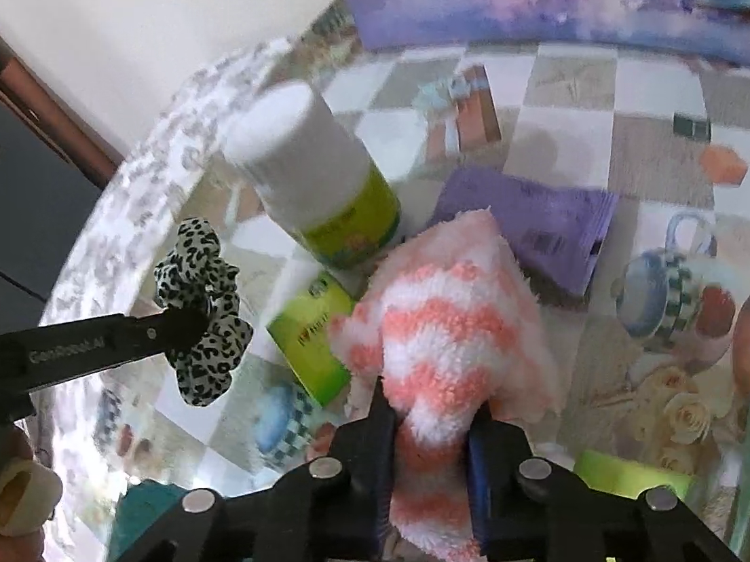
A vertical partition drawn in the image halfway between the white-capped green bottle at column 315, row 181 and the purple packet at column 539, row 222 splits the picture in two. Which part holds the white-capped green bottle at column 315, row 181: left or right?

left

In the picture, if the green packet at column 311, row 337 slid a little to the left, would the sideways gap between the green packet at column 311, row 337 and the purple packet at column 539, row 222 widen?

yes

